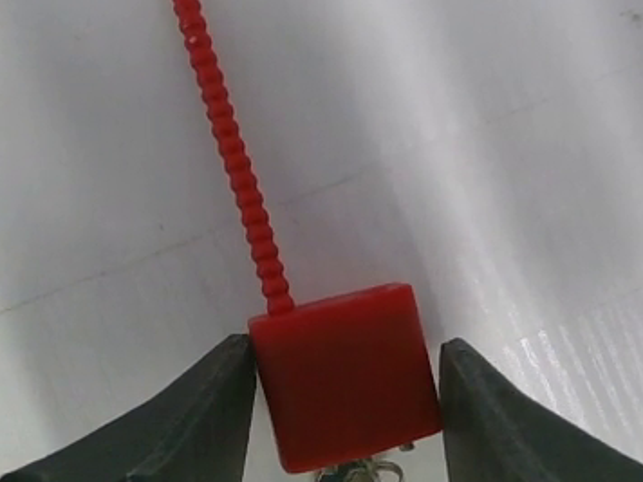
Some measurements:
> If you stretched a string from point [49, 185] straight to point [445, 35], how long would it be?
About 3.4 in.
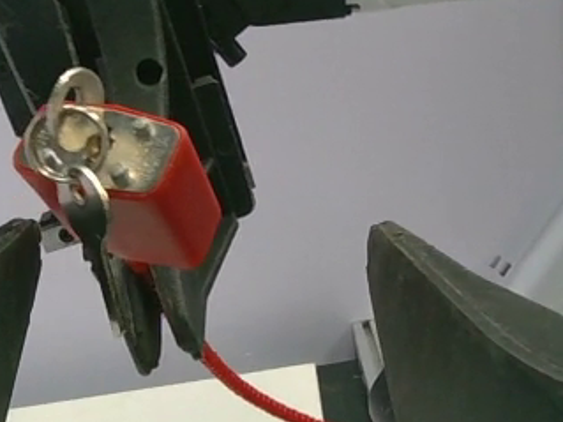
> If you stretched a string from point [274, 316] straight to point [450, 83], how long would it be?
About 12.0 in.
